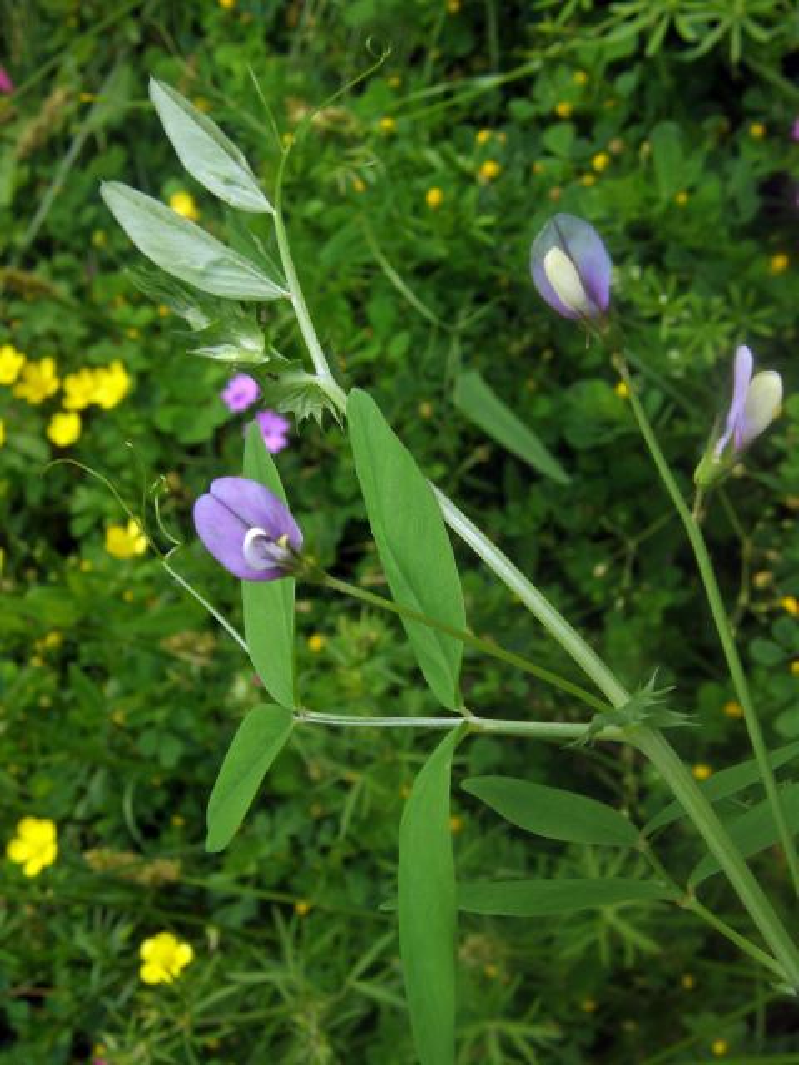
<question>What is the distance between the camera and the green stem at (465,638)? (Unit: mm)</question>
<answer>241 millimetres.</answer>
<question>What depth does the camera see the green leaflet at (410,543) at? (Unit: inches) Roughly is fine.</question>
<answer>10 inches.</answer>
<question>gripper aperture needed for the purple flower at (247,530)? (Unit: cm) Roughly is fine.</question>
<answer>1 centimetre.</answer>
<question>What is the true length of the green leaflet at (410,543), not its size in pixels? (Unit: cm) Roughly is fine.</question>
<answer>4 centimetres.</answer>
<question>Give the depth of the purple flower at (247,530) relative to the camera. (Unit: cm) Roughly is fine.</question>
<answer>24 centimetres.</answer>
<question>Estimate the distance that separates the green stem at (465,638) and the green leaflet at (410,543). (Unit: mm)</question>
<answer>18 millimetres.</answer>
